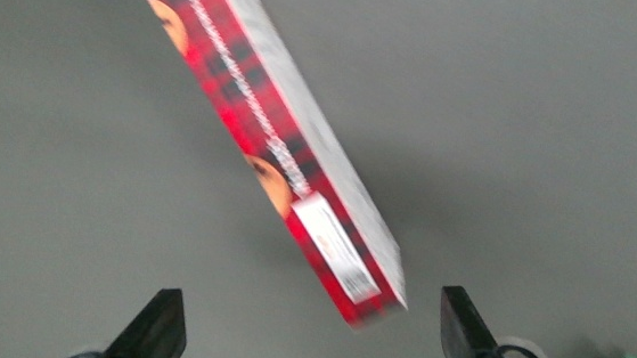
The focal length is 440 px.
L/R offset to the red cookie box at column 277, row 143 from the tips?
25 mm to the left
To get the red cookie box at column 277, row 143 straight ahead of the gripper, up or down in its camera view?
up
